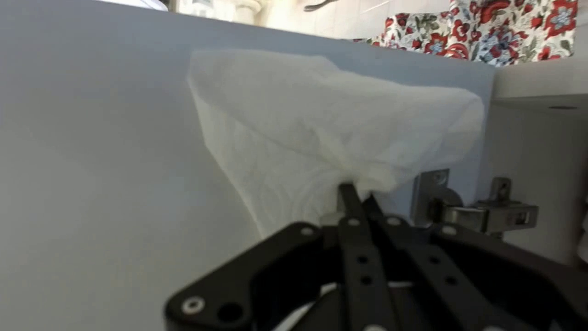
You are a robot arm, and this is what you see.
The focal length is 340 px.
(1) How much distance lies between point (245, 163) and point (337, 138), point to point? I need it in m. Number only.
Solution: 0.051
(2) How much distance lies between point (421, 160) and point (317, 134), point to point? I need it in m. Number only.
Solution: 0.052
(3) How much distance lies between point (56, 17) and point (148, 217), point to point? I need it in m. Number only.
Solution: 0.101
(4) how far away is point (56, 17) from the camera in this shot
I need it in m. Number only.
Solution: 0.148
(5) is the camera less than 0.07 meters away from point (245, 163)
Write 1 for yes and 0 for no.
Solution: 0
